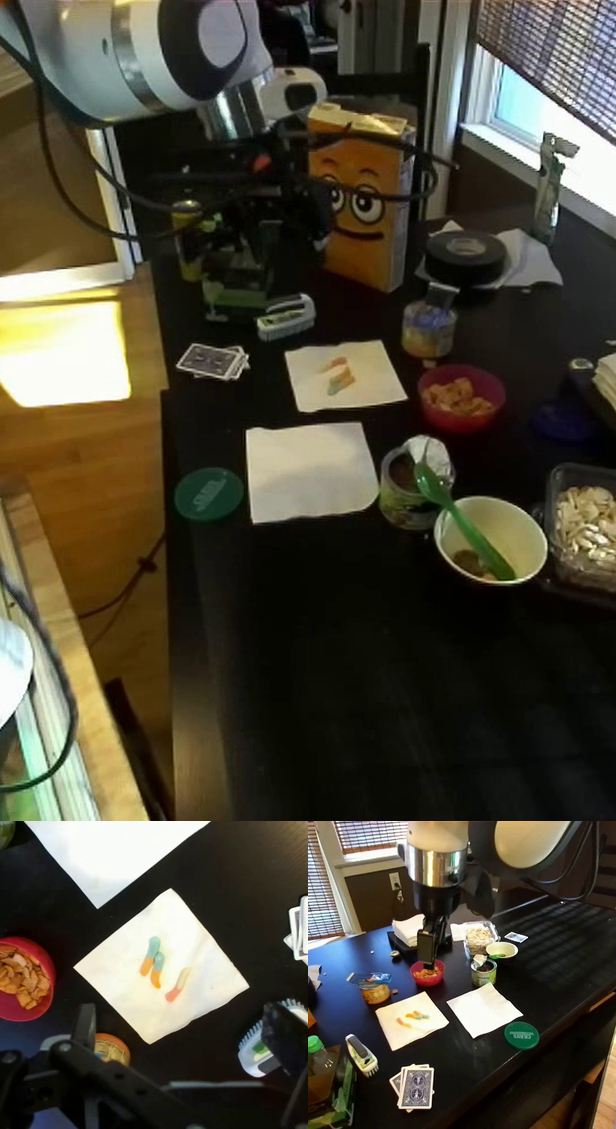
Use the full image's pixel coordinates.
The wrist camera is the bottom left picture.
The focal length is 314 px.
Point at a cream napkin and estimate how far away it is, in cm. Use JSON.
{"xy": [125, 991], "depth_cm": 43.7}
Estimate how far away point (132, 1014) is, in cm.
45.4
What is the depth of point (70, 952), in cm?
42.1
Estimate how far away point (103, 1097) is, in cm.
8.8
